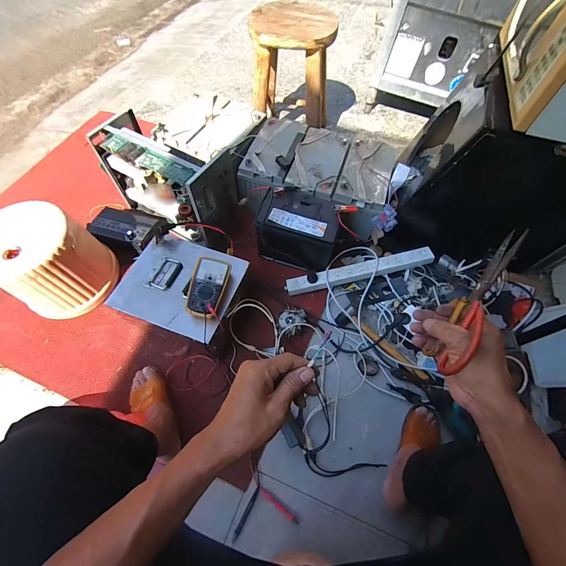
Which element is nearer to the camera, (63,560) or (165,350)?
(63,560)

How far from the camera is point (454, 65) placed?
1255 mm

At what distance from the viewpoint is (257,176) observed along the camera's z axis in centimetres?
98.7

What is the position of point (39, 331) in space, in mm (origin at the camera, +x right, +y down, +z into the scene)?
(-755, 152, 897)

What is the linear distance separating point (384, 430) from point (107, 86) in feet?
6.90

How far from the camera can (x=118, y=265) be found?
3.301ft

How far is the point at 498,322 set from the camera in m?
0.79

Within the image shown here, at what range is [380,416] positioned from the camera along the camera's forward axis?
819mm

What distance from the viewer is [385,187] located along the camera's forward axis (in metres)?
0.96

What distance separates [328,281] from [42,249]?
0.81 m

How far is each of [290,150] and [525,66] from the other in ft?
2.09

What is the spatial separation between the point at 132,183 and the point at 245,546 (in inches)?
42.46

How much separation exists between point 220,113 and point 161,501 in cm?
120.1

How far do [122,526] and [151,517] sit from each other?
0.02 meters

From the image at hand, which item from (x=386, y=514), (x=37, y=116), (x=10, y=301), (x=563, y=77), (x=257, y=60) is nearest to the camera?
(x=563, y=77)

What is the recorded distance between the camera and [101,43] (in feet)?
6.28

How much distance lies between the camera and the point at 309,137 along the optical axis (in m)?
1.07

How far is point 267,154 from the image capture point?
3.300 ft

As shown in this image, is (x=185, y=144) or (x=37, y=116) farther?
(x=37, y=116)

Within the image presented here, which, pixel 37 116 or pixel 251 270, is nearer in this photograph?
pixel 251 270

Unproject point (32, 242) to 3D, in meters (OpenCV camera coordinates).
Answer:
(-0.659, -0.106, 0.761)

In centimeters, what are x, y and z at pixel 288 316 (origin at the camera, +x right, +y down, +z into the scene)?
(1.7, 10.7, 91.6)

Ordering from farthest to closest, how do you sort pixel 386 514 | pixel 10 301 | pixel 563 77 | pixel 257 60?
pixel 257 60 > pixel 10 301 > pixel 386 514 > pixel 563 77
